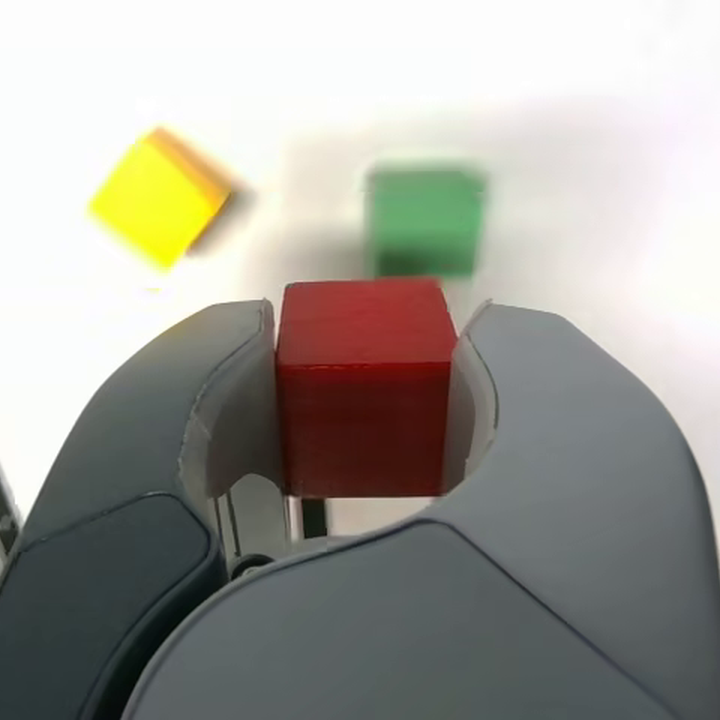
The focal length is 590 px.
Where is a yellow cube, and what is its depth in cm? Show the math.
Pixel: (164, 194)
Edge pixels: (118, 163), (203, 230)
Size in pixels = √((203 - 118)² + (230 - 163)²) = 108 px
Real size ≈ 4.0 cm
Depth = focal length · real size / size in pixels = 590 · 4.0 / 108 = 21.9 cm
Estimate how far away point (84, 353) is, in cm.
30.1
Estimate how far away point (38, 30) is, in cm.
23.5
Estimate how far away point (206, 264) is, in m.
0.28
